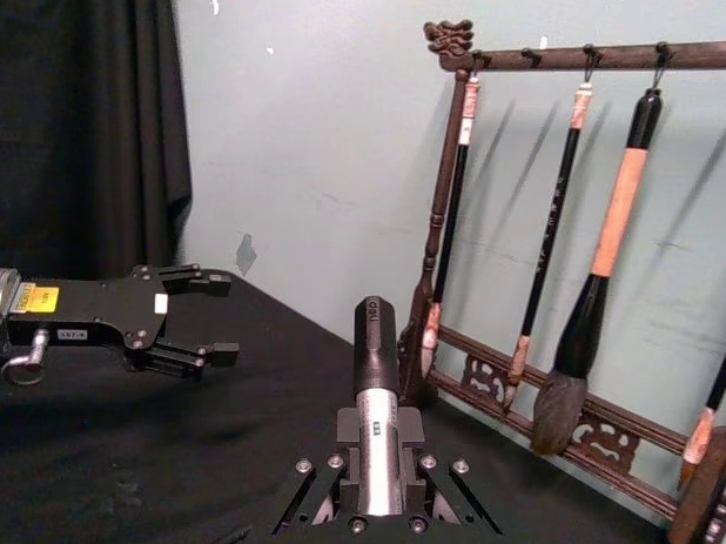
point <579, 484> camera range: 0.396 meters
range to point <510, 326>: 0.440 meters
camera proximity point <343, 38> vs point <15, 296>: point <15, 296>
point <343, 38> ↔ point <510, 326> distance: 0.395 meters
